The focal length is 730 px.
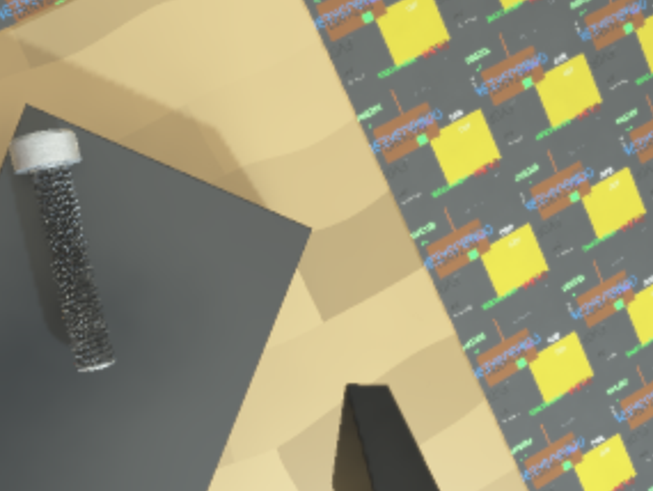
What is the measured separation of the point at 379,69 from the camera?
113.0 centimetres

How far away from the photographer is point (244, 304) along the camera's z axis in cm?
22.5

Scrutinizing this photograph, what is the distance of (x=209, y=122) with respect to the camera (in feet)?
0.84

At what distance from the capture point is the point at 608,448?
1.28m

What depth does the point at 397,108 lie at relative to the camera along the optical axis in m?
1.14

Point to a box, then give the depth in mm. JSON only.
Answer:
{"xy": [166, 329], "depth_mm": 217}

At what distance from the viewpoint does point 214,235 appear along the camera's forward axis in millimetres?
222

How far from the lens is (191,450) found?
0.22m

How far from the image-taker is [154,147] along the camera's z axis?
0.25 m

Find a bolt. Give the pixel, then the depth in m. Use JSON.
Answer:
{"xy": [53, 189], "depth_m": 0.193}
